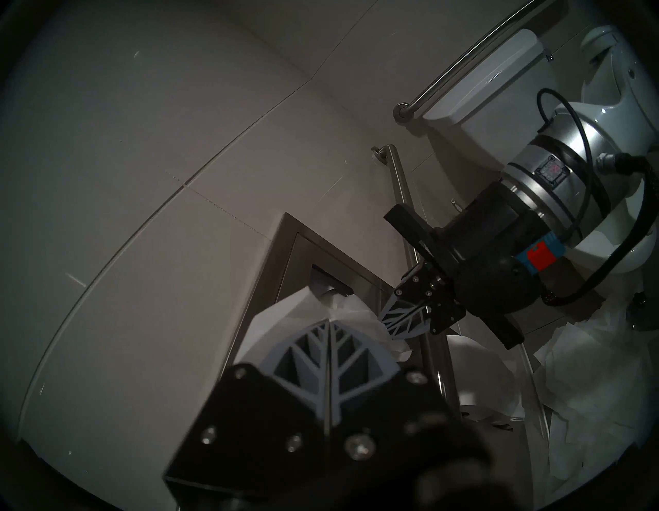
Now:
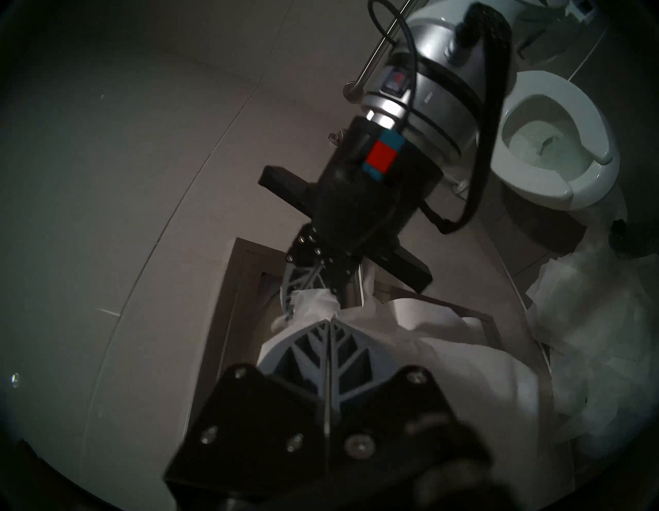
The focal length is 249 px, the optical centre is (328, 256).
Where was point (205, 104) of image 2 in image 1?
[261, 72]
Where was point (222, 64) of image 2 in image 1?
[281, 47]
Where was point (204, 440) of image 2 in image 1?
on the gripper
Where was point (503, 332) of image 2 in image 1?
hidden
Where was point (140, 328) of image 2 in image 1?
[134, 295]
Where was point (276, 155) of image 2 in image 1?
[327, 146]
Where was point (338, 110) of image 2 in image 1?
[384, 125]
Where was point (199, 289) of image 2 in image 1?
[232, 262]
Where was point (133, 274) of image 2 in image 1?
[143, 213]
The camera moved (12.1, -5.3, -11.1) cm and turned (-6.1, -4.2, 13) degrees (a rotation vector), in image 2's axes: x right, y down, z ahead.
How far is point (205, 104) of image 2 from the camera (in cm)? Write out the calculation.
In image 1: (261, 72)
Lens distortion: too large to triangulate
Estimated depth: about 69.8 cm
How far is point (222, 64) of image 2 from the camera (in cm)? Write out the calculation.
In image 1: (281, 47)
Lens distortion: too large to triangulate
Estimated depth: about 88.6 cm
